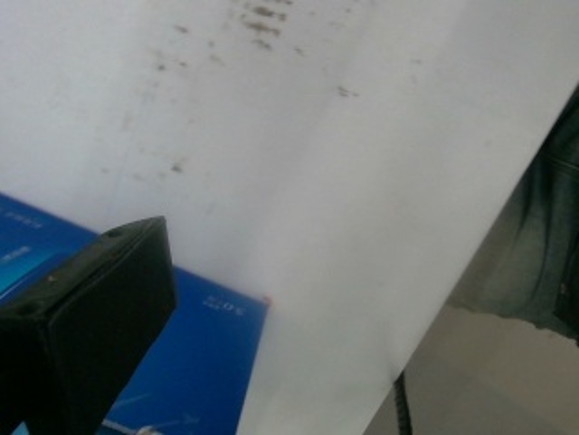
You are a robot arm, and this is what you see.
Q1. How far from the camera would you say pixel [493, 116] is? (in cm) Just the number.
A1. 29.6

Q2. Between pixel [312, 401] and the blue box at [194, 361], what's closest to the camera?
A2. blue box at [194, 361]

Q3. Need depth of pixel [556, 93] from the camera. (in cm) Just the number.
A3. 28.8

Q4. Find the real distance, not the image one, between pixel [493, 116] and pixel [388, 182]. (in cm) Just the number.
A4. 9.7

Q5. What's the distance from my viewpoint to pixel [46, 185]? (in cm) Just the number.
A5. 33.6

Q6. camera to pixel [388, 182] distance pls
(in cm) Just the number.
A6. 31.6

Q7. Tell me the distance from the viewpoint to pixel [283, 31]. (in cm) Just the number.
A7. 28.9

